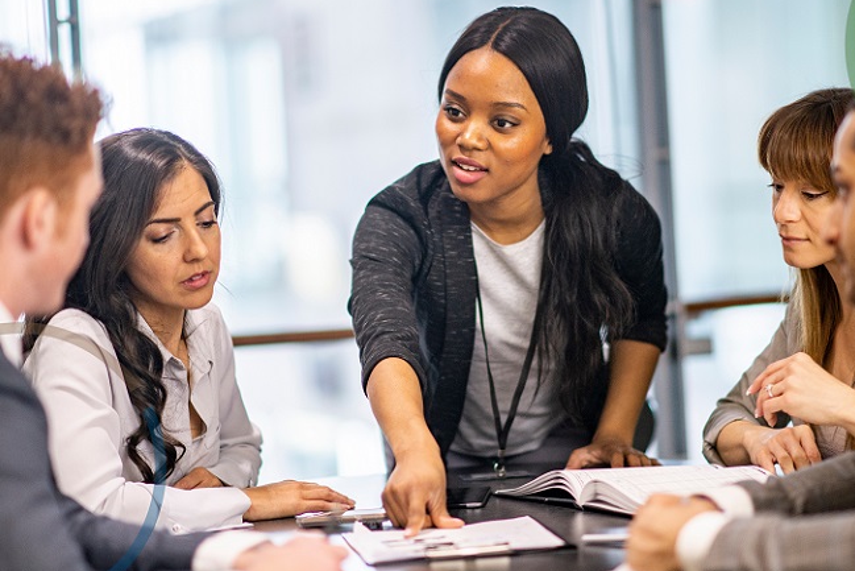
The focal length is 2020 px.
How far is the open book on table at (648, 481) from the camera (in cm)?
216.5
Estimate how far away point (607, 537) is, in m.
2.00
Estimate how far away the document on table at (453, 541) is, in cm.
199.9
